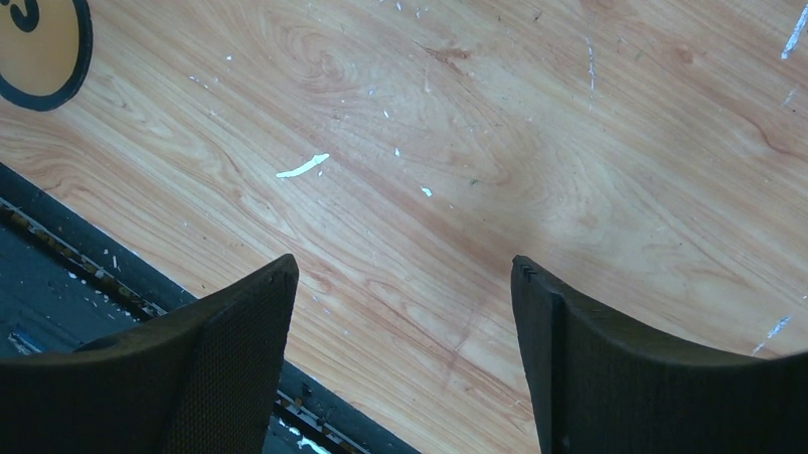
distance gripper fingertips→the smiley coaster at pixel 45,20? In cm, please. Answer: 27.5 centimetres
